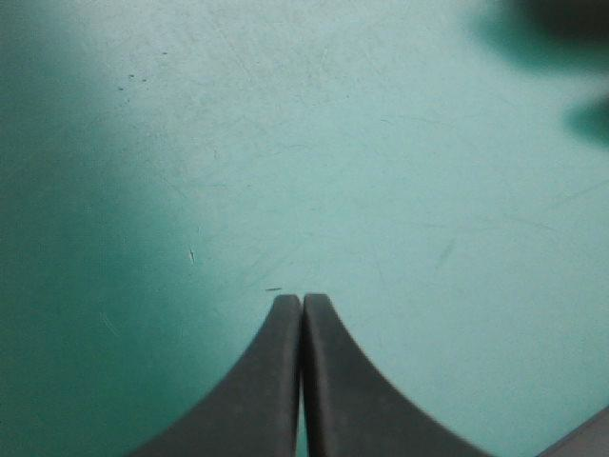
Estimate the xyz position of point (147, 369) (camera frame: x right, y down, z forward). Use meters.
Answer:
(-0.074, 0.080, 0.229)

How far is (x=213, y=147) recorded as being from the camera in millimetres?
294

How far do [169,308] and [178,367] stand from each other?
0.030 metres

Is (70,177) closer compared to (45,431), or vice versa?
(45,431)

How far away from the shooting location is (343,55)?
33.2 centimetres

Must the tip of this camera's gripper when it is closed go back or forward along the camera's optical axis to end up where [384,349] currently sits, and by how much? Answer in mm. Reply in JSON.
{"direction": "forward", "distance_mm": 113}

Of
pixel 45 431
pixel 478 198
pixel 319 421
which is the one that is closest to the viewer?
pixel 319 421

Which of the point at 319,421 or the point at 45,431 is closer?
the point at 319,421

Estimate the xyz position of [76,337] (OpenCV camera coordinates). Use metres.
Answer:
(-0.112, 0.066, 0.237)

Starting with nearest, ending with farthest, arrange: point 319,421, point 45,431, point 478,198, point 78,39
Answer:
1. point 319,421
2. point 45,431
3. point 478,198
4. point 78,39

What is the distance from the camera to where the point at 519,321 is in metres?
0.239

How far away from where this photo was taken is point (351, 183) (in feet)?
0.921

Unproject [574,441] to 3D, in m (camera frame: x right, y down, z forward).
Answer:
(0.121, 0.105, 0.210)

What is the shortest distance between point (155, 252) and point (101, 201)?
4.9 centimetres

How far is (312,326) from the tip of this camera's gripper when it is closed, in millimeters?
23

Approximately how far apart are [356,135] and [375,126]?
1.5 cm

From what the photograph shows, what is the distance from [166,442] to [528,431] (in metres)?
0.209

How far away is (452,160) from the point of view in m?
0.288

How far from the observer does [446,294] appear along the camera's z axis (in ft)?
0.809

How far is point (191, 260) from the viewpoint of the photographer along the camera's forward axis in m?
0.257

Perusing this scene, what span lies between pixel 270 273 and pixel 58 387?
4.49 inches

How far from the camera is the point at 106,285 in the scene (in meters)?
0.251

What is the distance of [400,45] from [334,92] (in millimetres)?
65

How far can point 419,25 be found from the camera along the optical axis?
34.6 cm

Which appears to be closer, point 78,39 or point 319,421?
point 319,421

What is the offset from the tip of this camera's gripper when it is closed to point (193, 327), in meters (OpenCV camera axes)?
(-0.056, 0.031, 0.119)

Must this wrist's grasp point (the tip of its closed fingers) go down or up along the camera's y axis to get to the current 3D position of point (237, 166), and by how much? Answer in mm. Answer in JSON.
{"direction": "up", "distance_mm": 55}
